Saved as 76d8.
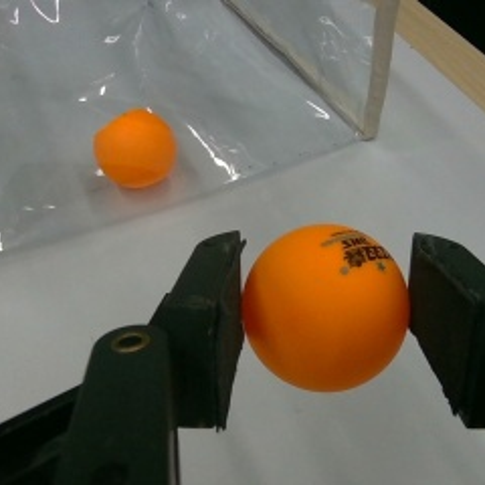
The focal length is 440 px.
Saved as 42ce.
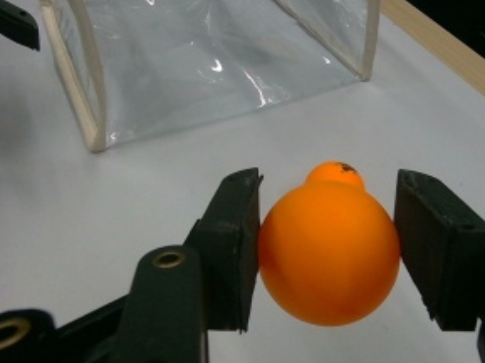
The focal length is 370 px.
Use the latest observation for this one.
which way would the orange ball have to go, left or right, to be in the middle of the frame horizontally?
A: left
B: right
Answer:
A
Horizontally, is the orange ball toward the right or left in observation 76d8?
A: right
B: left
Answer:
A
